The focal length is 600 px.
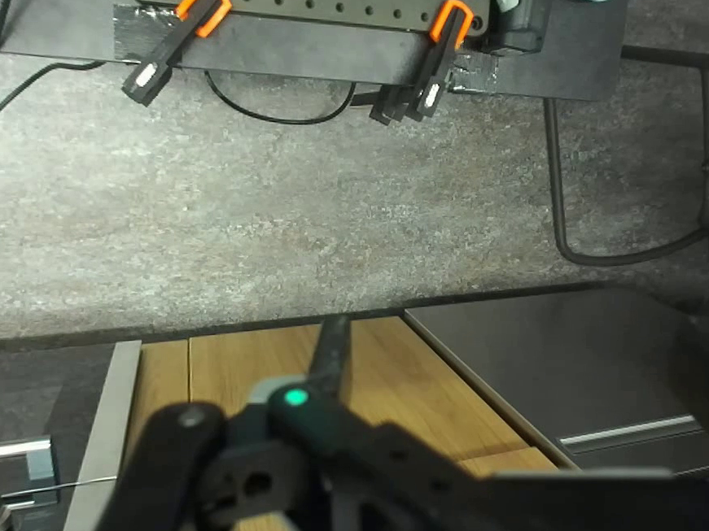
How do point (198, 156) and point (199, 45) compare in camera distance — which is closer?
point (199, 45)

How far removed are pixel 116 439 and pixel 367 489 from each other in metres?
0.86

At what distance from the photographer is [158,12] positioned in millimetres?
473

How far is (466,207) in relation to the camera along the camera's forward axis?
4.893 ft

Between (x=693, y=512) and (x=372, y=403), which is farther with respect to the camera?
(x=372, y=403)

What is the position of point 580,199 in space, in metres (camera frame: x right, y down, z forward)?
(0.592, -0.173, 1.527)

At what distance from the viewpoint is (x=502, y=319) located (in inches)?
50.27

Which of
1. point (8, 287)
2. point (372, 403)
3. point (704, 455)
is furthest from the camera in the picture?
point (8, 287)

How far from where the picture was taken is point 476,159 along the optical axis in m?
1.46

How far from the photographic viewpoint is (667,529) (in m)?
0.08

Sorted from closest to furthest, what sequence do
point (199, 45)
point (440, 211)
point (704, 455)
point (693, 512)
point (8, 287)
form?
point (693, 512)
point (199, 45)
point (704, 455)
point (8, 287)
point (440, 211)

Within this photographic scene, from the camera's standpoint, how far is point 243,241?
1.39 meters

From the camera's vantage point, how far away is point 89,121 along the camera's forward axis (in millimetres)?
1244

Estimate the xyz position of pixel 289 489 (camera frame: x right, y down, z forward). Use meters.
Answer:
(-0.013, 0.044, 0.118)

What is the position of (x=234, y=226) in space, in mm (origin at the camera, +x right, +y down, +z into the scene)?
(-270, -89, 1375)

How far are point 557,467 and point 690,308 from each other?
1193 mm

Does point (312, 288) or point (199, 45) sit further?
point (312, 288)

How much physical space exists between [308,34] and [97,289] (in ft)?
3.30

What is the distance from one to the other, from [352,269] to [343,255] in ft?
0.14

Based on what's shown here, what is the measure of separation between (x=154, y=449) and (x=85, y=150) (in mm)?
1290

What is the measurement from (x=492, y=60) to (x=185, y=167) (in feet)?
2.97

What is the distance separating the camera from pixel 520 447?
0.82 meters

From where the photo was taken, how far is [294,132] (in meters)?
1.35
